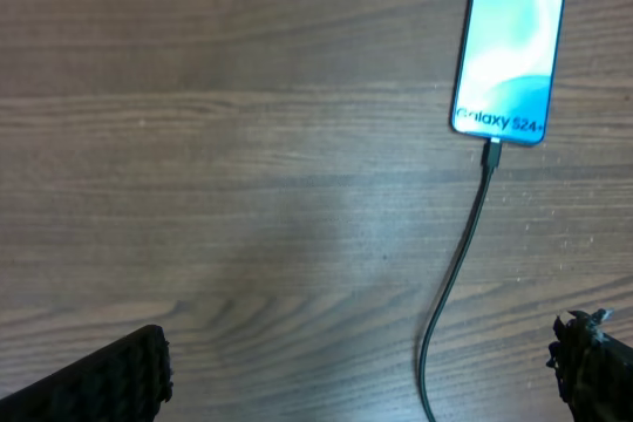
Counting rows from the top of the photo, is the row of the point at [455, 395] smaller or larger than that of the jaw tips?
larger

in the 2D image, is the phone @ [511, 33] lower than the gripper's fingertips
no

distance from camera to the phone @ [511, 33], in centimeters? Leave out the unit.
30

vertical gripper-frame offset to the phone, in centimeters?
up by 7

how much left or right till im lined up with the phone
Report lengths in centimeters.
right by 13

